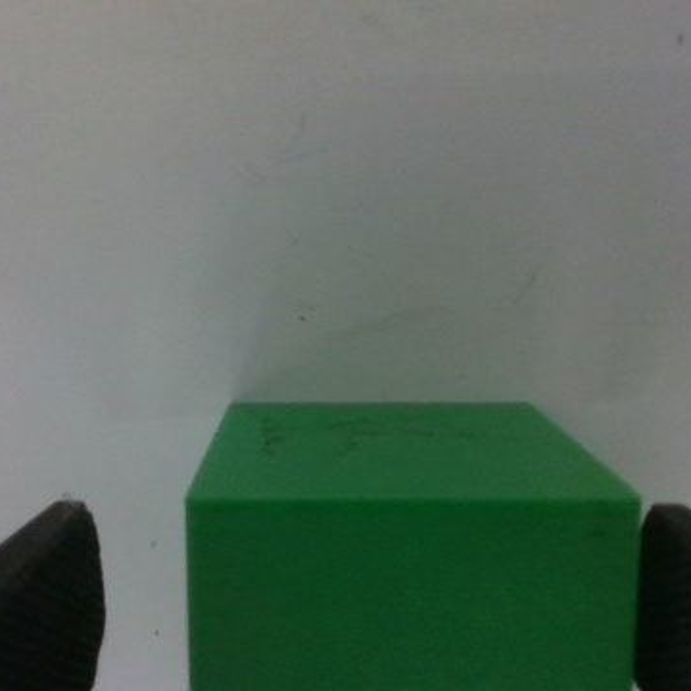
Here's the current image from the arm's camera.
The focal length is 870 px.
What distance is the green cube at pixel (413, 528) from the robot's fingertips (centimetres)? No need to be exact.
2 cm.

